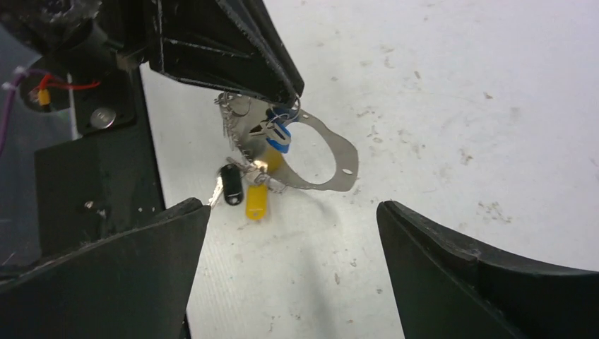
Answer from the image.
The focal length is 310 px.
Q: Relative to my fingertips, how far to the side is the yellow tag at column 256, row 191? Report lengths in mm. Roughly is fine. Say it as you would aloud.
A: Forty-two millimetres to the left.
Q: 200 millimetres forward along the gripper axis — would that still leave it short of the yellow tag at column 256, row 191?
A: No.
